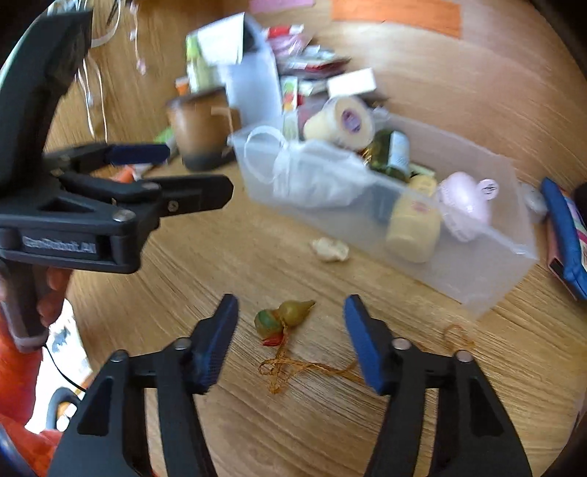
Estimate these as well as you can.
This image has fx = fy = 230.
Tell me the distance between the camera and the cream jar at pixel (x=338, y=122). [cm] Round it. Leave out the unit.
20

Relative to the camera, is the limp white drawstring bag at pixel (x=315, y=176) nearer than the spot at (x=444, y=79)? Reply YES or NO.
YES.

Find the distance between the dark green bottle at pixel (x=394, y=154) and the cream jar at pixel (x=338, y=122). [cm] Round it. Leave out the unit.
7

